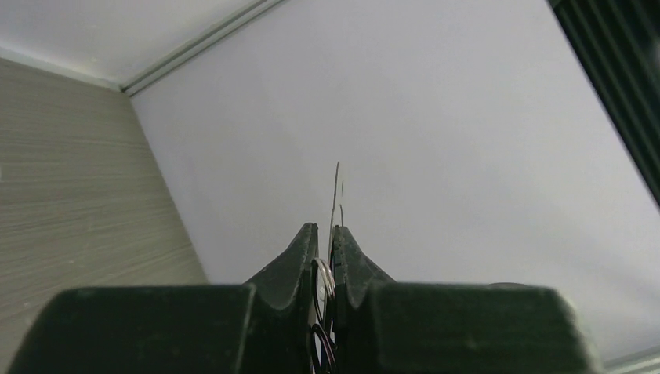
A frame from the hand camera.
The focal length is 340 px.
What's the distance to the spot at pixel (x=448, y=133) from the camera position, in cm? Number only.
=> 71.9
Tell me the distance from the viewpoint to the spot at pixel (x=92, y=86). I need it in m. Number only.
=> 0.735
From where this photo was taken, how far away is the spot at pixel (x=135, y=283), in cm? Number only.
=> 61.4
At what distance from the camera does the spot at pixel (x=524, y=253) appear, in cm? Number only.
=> 69.7
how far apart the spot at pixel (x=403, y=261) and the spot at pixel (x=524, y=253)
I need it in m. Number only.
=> 0.248
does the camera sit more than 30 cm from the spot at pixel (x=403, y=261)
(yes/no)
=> Yes.
